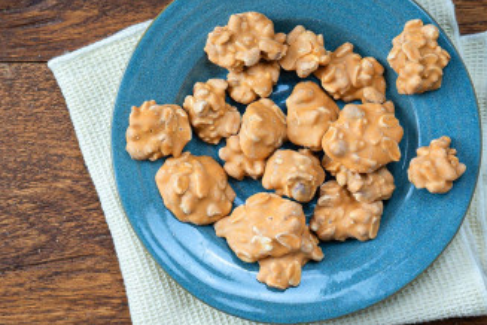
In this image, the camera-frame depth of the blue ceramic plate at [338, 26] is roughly 54.0 centimeters.
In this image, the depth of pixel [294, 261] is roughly 52.2 centimeters.
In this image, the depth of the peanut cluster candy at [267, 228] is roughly 51.5 centimeters.
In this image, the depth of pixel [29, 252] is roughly 57.7 centimeters.
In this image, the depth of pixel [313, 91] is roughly 53.0 centimeters.
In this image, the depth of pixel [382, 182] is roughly 52.7 centimeters.
